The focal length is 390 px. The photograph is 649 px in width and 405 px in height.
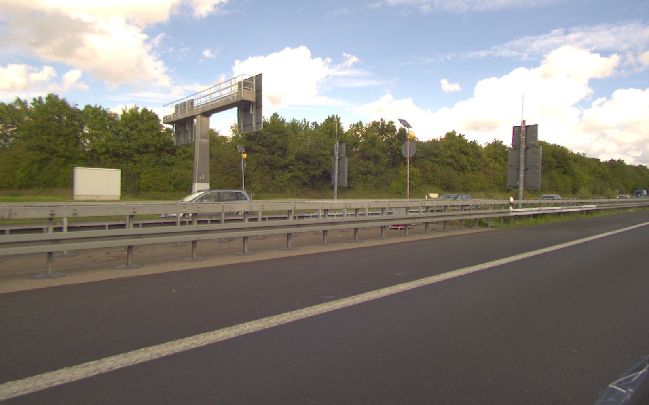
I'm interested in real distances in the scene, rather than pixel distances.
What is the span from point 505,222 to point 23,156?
4642cm

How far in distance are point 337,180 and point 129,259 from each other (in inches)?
1104

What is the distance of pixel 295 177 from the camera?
178ft

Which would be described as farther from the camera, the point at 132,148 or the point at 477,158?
the point at 477,158

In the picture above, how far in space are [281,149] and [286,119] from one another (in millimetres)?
5920

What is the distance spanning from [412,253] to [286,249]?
10.1ft

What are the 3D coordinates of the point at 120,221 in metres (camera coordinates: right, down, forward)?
(-5.04, 0.46, 9.50)

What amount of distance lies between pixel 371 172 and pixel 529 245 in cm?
4923

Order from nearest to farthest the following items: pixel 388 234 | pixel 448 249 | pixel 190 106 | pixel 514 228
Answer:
1. pixel 448 249
2. pixel 388 234
3. pixel 514 228
4. pixel 190 106

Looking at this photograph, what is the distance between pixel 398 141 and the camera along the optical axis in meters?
63.8

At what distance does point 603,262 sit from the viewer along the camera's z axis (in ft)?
29.2

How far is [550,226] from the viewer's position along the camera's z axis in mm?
17802

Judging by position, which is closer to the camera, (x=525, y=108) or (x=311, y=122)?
(x=525, y=108)

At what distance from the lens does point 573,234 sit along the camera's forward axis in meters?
14.6

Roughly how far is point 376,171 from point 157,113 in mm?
32524

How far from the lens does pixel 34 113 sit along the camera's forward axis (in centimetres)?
4181

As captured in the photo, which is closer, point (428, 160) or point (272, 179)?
point (272, 179)

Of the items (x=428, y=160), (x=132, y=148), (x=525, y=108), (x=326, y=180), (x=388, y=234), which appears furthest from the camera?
(x=428, y=160)

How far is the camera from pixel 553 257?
941 centimetres

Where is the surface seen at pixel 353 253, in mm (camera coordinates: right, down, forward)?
(689, 1179, 9532)

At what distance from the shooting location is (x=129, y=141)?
45.7m

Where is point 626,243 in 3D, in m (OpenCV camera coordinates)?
(8.94, 1.16, 12.12)

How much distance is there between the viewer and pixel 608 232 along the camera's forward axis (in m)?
15.5
